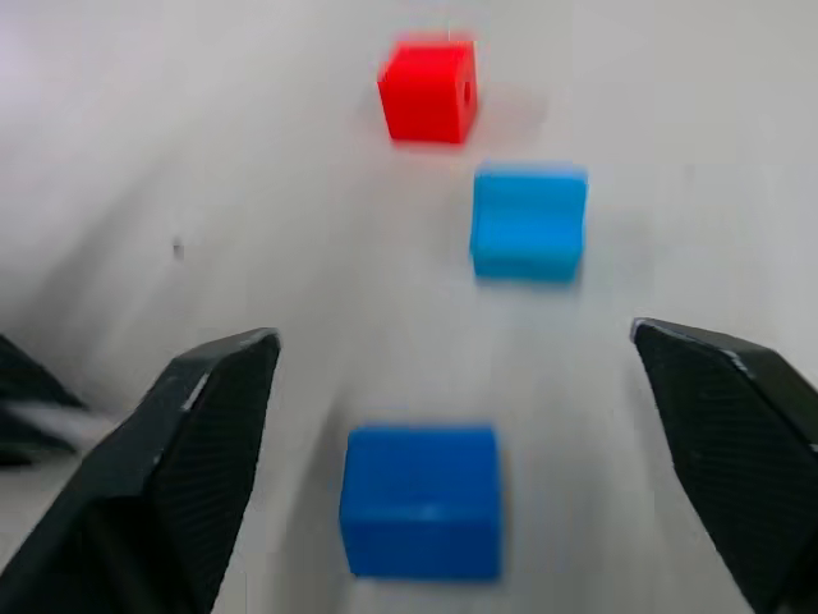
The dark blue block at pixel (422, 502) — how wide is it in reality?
3.1 cm

